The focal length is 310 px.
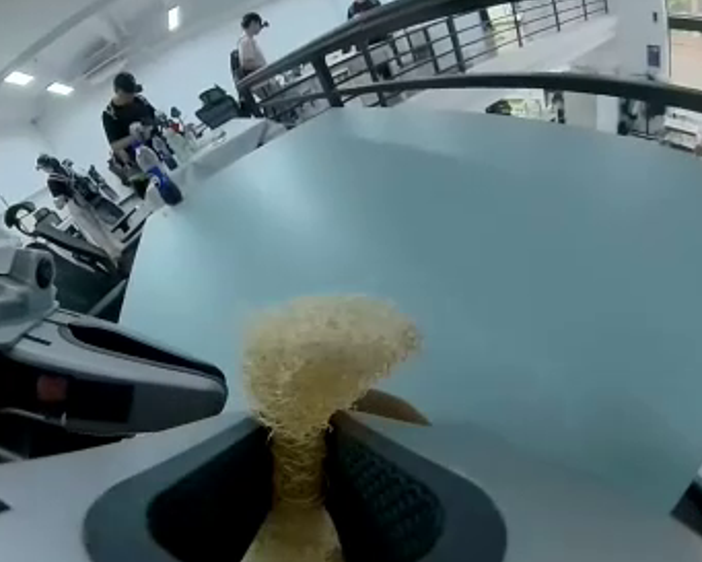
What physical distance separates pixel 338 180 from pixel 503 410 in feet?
1.567

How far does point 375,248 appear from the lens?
0.387 metres

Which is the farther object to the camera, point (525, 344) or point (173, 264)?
point (173, 264)

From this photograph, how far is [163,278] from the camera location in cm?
54.1

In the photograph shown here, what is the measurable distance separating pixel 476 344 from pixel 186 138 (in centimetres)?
202.9

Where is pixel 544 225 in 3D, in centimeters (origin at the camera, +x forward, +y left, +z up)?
(31.4, -21.1, 5.7)

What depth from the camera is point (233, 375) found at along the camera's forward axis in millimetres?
312

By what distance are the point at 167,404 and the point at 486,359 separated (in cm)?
22.3

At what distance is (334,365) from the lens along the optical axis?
8.9 cm

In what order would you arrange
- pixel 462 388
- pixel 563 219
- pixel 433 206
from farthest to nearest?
1. pixel 433 206
2. pixel 563 219
3. pixel 462 388

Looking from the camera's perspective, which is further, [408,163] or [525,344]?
[408,163]

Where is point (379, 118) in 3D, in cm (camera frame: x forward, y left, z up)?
(77.1, -8.8, 43.3)

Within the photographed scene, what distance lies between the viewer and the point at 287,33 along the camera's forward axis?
181.45 inches

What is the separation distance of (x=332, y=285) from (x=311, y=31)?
645.1 centimetres

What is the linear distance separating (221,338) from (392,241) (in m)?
0.246

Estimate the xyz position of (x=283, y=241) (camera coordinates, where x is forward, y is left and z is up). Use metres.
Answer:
(0.481, 0.108, 0.062)

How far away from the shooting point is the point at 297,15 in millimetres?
4617

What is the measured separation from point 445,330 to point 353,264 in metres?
0.149

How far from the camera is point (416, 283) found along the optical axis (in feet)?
1.057

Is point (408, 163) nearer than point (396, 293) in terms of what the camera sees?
No

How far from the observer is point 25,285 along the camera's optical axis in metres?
0.101

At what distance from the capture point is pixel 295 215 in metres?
0.529

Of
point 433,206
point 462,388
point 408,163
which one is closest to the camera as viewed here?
point 462,388
